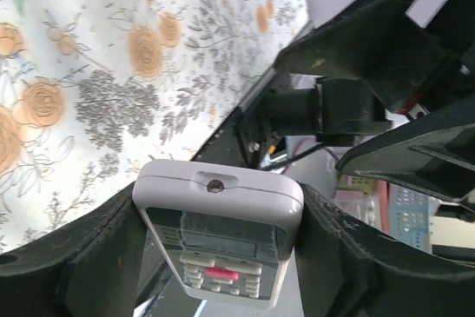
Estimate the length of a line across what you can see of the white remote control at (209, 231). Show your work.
True span: about 4.9 cm
Edge pixels: (145, 221), (293, 244)
Span in the image = sqrt((293 - 145)^2 + (244 - 221)^2) = 150 px
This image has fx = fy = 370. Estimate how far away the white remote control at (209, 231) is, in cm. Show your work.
Depth = focal length * true span / span in the image = 370 * 4.9 / 150 = 12.1 cm
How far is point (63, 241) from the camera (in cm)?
8.3
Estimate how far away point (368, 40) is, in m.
0.237
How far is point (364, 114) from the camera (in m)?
0.427
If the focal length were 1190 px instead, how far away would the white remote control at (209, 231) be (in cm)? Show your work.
Depth = focal length * true span / span in the image = 1190 * 4.9 / 150 = 38.9 cm
